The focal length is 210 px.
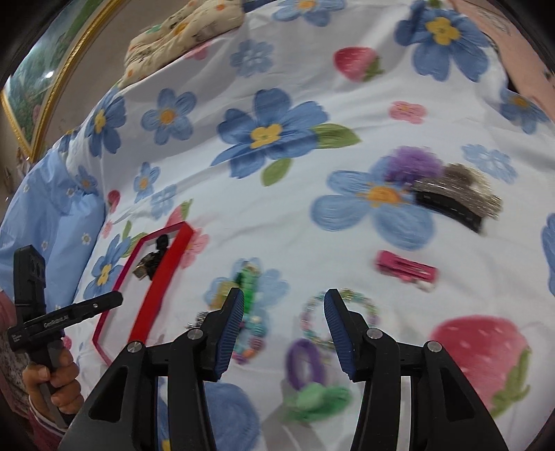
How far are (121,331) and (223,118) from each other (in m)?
0.538

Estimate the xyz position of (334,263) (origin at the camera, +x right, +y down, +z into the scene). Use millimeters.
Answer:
(52, 25, 208)

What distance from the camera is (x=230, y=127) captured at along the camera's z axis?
0.482 m

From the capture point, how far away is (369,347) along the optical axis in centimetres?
6.4

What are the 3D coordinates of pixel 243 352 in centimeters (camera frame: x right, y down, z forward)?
(-3.8, 11.2, 18.6)

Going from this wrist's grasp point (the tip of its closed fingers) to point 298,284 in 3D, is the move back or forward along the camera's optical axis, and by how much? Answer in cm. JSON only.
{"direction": "forward", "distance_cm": 8.4}

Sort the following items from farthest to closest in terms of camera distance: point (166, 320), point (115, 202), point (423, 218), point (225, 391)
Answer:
point (115, 202) > point (166, 320) > point (423, 218) > point (225, 391)

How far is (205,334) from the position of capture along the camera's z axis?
0.072 metres

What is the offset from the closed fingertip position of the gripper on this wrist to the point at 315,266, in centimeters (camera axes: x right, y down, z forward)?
(3.3, -0.7, 8.7)

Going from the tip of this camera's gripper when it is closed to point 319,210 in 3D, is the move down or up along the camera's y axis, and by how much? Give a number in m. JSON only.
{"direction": "up", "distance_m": 0.070}

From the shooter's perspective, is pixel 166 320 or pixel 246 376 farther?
pixel 166 320

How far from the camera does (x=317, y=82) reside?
0.399m

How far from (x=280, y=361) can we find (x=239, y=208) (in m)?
0.240

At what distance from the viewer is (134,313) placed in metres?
0.305

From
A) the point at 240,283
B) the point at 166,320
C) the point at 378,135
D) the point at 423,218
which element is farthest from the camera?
the point at 378,135

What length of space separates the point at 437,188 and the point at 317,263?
0.514ft

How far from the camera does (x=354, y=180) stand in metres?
0.275

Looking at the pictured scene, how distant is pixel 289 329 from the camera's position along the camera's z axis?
0.186m

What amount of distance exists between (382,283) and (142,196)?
27.15 inches

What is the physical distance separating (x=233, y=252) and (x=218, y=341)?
219 mm

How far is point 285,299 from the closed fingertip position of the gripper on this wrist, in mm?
83

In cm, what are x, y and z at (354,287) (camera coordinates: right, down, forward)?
(6.7, 4.5, 18.5)

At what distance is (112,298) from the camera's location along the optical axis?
182 mm

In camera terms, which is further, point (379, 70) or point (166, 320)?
point (379, 70)

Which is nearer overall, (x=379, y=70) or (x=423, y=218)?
(x=423, y=218)

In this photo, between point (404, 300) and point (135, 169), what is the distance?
78.2 centimetres

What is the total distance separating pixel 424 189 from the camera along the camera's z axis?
7.45 inches
